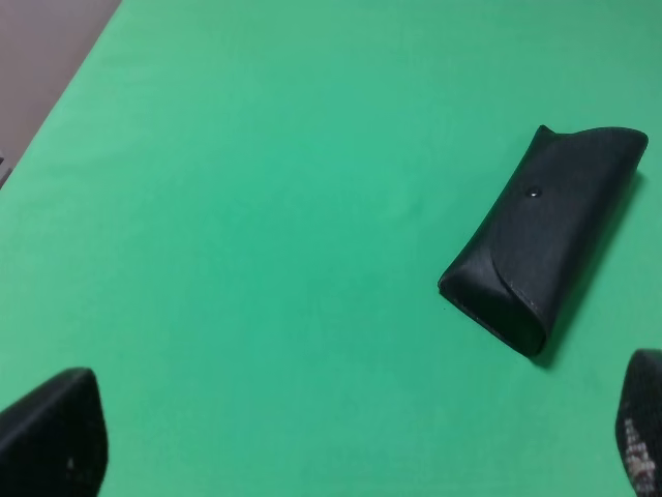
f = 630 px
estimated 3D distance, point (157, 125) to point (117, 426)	0.238 m
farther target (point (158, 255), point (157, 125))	Point (157, 125)
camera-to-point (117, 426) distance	0.339 m
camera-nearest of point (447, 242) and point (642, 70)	Point (447, 242)
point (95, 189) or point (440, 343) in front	Point (440, 343)
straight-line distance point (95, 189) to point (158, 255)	0.076 m
